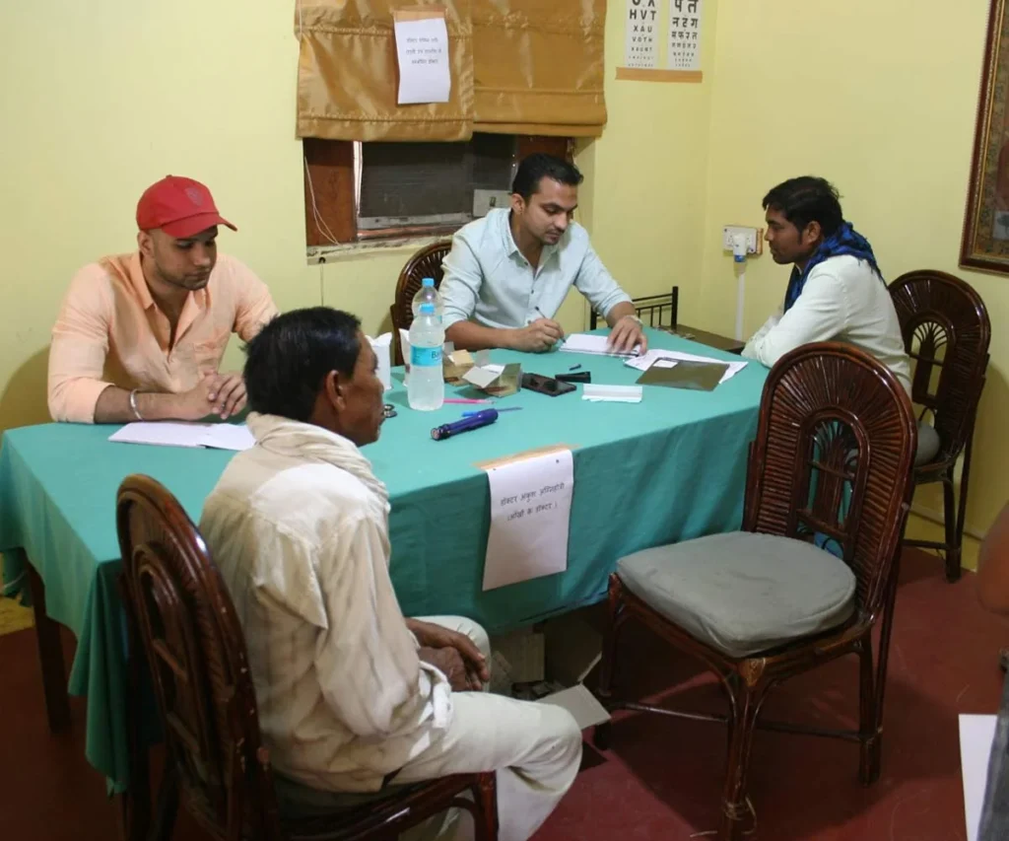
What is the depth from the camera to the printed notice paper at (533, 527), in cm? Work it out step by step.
Opposite edges: (531, 453), (527, 580)
True size across the line of sight ≈ 25.4 cm
Size in pixels = √((531 - 527)² + (580 - 453)²) = 127 px
Focal length ≈ 940 px
Distance from the camera = focal length · true size / size in pixels = 940 · 25.4 / 127 = 188.0 cm
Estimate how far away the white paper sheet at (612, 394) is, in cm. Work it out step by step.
Opposite edges: (582, 392), (642, 394)
True size across the line of sight ≈ 14.5 cm
Size in pixels = √((642 - 582)² + (394 - 392)²) = 60 px
Distance from the camera = focal length · true size / size in pixels = 940 · 14.5 / 60 = 227.2 cm
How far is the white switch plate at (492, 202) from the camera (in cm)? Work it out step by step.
Opposite edges: (472, 203), (509, 203)
True size across the line of sight ≈ 13.9 cm
Size in pixels = 509 - 472 = 37 px
Distance from the camera = focal length · true size / size in pixels = 940 · 13.9 / 37 = 353.1 cm
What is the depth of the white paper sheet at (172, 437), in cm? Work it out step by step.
Opposite edges: (116, 431), (254, 439)
True size across the line of sight ≈ 28.0 cm
Size in pixels = √((254 - 116)² + (439 - 431)²) = 138 px
Distance from the camera = focal length · true size / size in pixels = 940 · 28.0 / 138 = 190.7 cm
